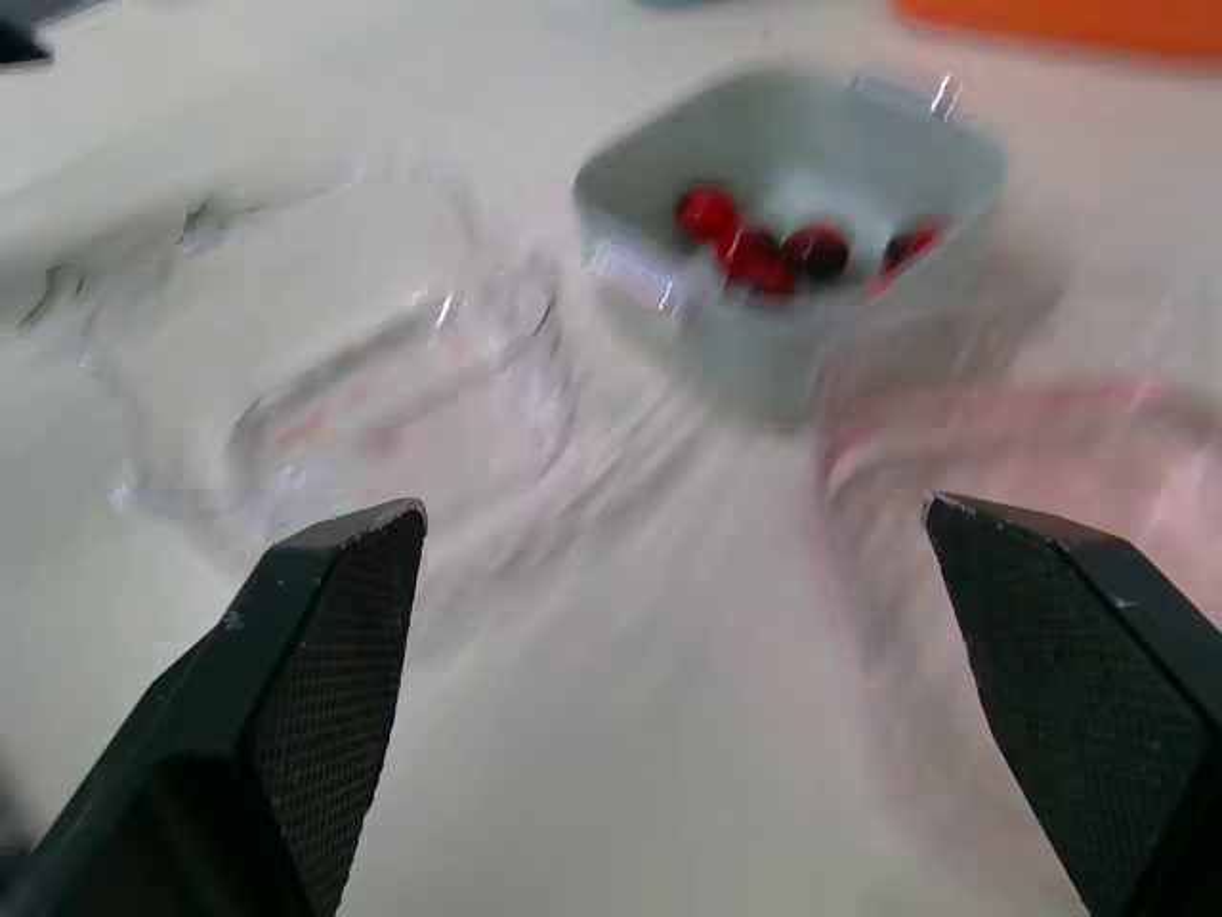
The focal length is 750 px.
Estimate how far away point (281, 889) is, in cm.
6.1
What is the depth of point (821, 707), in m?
0.223
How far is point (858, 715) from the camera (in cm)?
21.9
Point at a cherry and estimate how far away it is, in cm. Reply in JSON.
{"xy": [707, 211], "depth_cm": 35.2}
